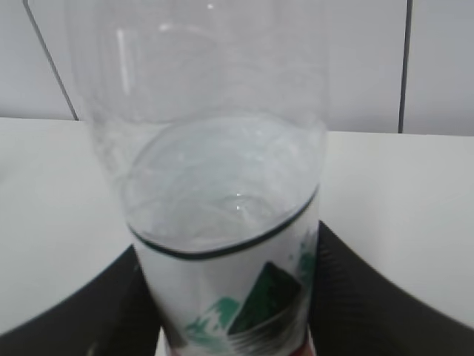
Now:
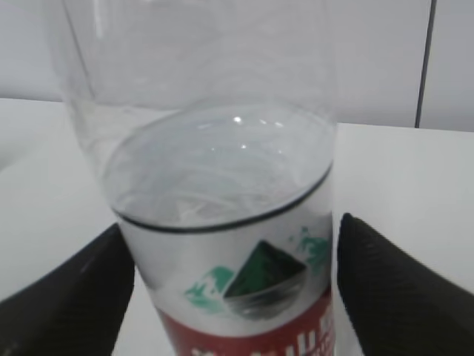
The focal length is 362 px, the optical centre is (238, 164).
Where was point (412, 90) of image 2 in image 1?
[394, 94]
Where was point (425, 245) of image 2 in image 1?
[410, 261]
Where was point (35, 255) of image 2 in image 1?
[13, 287]
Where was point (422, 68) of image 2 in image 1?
[403, 72]
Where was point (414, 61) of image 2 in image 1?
[394, 65]
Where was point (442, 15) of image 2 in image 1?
[420, 19]
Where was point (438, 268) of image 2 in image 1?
[424, 286]
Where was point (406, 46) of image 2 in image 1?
[385, 51]
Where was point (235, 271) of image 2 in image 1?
moved
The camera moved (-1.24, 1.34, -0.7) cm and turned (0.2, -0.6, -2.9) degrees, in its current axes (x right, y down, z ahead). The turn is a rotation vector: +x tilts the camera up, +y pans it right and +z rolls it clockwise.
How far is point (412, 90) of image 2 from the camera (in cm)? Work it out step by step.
Same point in image 1: (394, 94)
Lens distortion: small
Corrected for the turn = (394, 94) rotated by (-0.2, 0.6, 2.9) degrees = (402, 103)
Disparity in y = 103 - 90 = 13 px
Pixels from centre = 103 - 164 = -61 px
Depth = (focal length * move down - pixels from centre * move ahead) / disparity = (362 * 1.34 - (-61) * (-0.7)) / 13 = (485.08 - 42.7) / 13 = 442.38 / 13 = 34.0 cm
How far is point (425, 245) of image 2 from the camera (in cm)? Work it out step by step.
Same point in image 1: (410, 261)
Lens distortion: small
Corrected for the turn = (410, 261) rotated by (-0.2, 0.6, 2.9) degrees = (410, 272)
Disparity in y = 272 - 245 = 27 px
Pixels from centre = 272 - 164 = 108 px
Depth = (focal length * move down - pixels from centre * move ahead) / disparity = (362 * 1.34 - 108 * (-0.7)) / 27 = (485.08 - (-75.6)) / 27 = 560.68 / 27 = 20.8 cm
